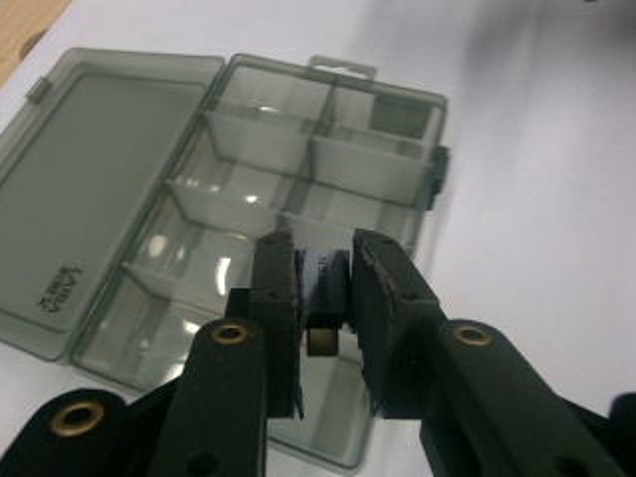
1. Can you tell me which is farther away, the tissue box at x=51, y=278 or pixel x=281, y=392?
No tissue box in view, so I can't say.
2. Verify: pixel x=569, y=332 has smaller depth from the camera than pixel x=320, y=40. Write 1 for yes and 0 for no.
1
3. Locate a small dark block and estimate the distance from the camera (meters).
x=324, y=291, 0.093 metres
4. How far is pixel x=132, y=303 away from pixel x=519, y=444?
About 0.210 metres
